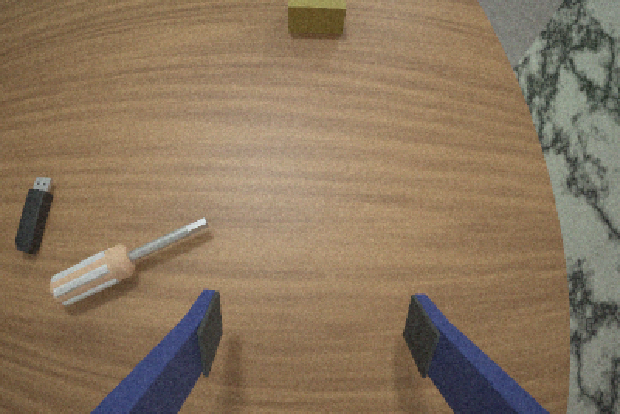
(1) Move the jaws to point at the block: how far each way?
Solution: right 0.2 inches and up 5.8 inches
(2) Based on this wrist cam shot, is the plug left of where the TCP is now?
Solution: yep
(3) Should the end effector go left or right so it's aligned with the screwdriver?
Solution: left
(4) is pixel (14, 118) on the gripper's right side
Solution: nope
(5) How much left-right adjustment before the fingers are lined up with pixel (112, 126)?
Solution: left 4.8 inches
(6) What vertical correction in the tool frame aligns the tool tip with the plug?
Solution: up 1.0 inches
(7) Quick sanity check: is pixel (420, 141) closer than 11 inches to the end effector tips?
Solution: yep
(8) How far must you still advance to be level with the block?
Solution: approx. 4.2 inches
